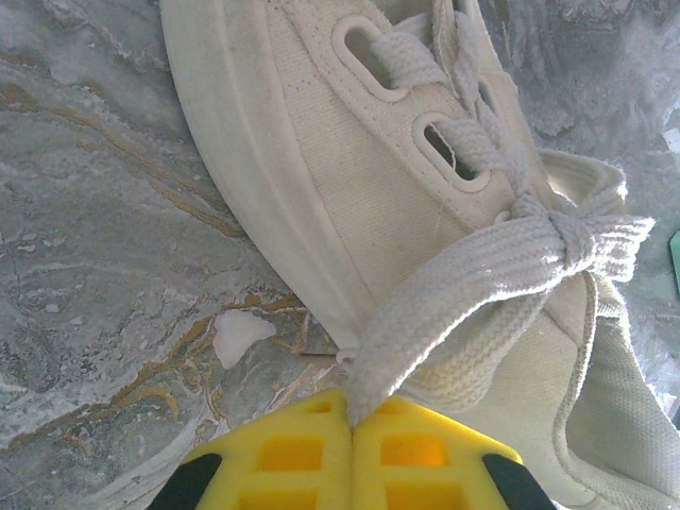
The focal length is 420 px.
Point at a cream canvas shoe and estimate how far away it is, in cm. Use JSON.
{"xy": [457, 254], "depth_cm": 8.8}
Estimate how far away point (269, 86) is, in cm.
9.9
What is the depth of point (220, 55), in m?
0.10
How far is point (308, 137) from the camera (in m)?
0.10
